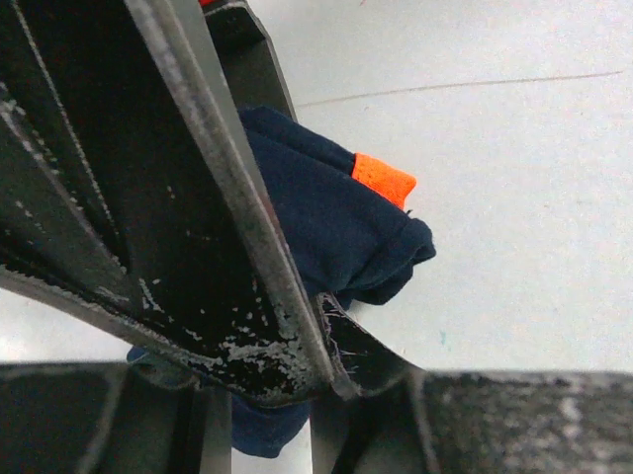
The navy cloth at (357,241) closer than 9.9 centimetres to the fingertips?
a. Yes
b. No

a

